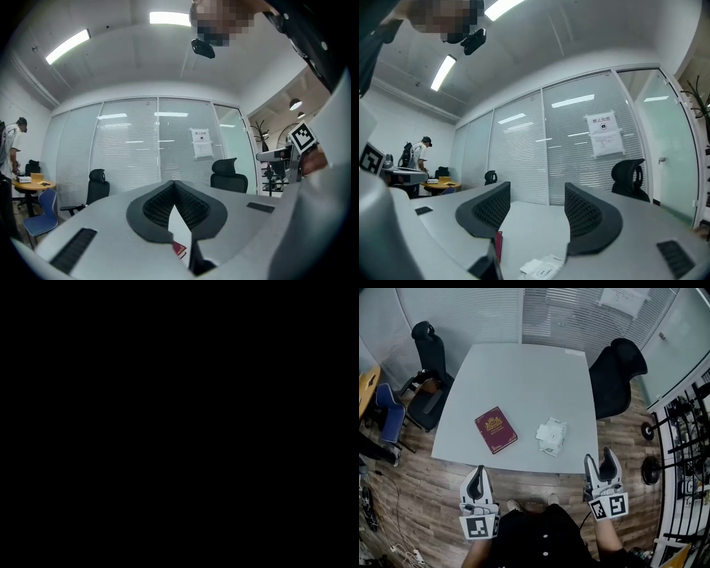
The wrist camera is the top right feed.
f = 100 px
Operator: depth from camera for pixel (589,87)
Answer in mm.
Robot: It's 1031 mm away.
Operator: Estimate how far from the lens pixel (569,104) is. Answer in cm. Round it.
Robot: Its depth is about 111 cm.
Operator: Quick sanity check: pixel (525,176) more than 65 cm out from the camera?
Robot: Yes.
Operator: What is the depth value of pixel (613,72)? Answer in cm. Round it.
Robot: Pixel (613,72) sits about 89 cm away.
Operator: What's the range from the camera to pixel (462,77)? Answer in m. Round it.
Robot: Roughly 2.12 m.
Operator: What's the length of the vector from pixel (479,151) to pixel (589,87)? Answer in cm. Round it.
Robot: It's about 216 cm.
